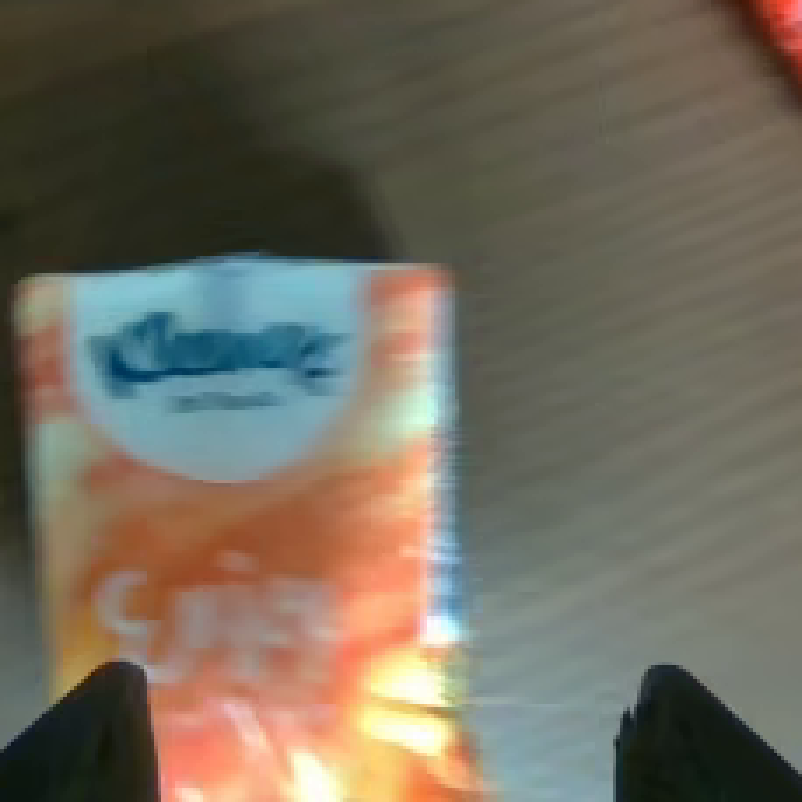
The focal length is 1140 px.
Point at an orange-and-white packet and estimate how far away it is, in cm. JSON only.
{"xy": [236, 379], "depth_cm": 13.0}
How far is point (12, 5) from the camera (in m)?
0.160
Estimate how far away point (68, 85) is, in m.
0.160
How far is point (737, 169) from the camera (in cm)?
17.7
